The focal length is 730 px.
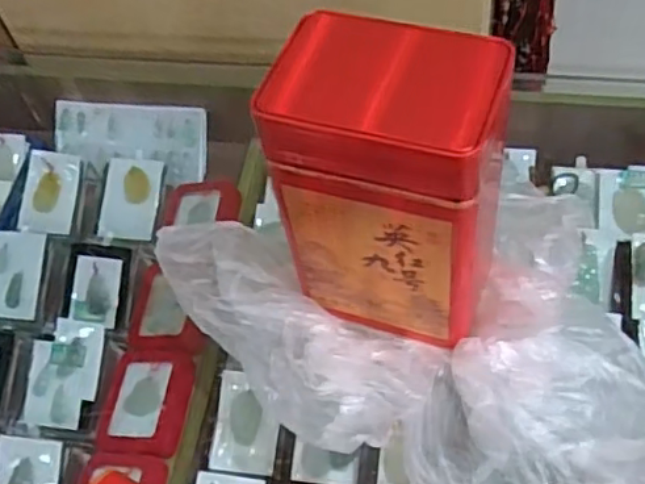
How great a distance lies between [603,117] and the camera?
2.264 feet

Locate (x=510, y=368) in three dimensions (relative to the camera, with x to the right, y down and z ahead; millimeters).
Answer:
(121, 82, 467)

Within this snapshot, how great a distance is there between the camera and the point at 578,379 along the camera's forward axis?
472 millimetres

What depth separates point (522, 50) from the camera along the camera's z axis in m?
1.046

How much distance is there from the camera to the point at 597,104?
68.9 cm

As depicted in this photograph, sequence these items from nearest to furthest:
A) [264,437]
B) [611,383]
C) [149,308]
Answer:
1. [611,383]
2. [264,437]
3. [149,308]

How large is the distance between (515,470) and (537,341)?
0.083 metres

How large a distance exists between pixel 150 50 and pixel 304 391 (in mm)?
737

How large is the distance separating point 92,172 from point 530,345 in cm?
47.6

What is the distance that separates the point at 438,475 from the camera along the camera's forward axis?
456 mm

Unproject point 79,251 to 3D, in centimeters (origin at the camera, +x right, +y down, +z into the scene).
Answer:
(-22.2, 0.9, 69.1)

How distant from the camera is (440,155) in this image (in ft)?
1.228

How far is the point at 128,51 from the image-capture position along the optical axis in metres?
1.078

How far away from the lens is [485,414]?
1.555ft

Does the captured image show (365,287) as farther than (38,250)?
No

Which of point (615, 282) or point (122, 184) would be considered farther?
point (122, 184)

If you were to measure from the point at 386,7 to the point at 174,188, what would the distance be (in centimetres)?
33.2

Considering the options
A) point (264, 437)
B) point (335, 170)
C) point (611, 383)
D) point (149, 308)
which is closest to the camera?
point (335, 170)

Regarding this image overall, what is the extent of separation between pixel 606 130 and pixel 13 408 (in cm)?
59.2

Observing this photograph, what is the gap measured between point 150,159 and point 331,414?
366 mm

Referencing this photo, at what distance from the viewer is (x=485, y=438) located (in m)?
0.469

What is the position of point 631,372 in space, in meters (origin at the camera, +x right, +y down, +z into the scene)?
(0.205, 0.087, 0.475)

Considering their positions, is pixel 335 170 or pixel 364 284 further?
pixel 364 284
